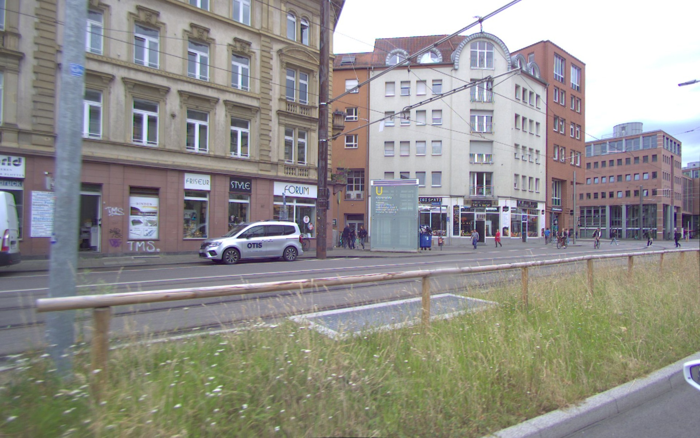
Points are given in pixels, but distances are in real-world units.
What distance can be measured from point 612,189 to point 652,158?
829 centimetres

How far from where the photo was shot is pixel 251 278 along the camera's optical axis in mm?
9708

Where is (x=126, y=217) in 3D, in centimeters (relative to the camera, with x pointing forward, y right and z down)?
(1658, -1043, -18)

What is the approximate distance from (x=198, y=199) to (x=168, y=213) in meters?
5.34

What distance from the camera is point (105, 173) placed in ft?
52.5

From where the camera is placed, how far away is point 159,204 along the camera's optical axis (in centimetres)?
1727

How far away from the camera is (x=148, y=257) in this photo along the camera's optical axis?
50.8 ft

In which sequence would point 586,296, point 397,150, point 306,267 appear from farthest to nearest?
point 397,150
point 306,267
point 586,296

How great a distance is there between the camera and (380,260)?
622 inches

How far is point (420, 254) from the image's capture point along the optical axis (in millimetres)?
19857

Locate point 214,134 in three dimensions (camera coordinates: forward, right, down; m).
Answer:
(18.88, -7.26, -4.41)

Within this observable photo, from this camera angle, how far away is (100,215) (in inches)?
625

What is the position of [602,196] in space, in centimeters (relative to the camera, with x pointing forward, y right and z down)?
(7562, 5266, -499)

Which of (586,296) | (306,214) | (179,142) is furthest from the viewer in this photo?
(306,214)

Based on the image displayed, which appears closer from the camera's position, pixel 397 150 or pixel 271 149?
pixel 271 149

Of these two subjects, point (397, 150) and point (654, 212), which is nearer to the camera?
point (397, 150)

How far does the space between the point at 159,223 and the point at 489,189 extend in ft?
97.8

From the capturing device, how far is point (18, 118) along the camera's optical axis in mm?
14270

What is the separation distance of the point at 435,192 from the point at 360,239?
46.8 feet

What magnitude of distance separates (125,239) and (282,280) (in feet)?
36.0

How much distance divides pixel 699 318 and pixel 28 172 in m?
20.7

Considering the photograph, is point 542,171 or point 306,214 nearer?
point 306,214

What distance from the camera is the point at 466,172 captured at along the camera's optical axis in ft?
115
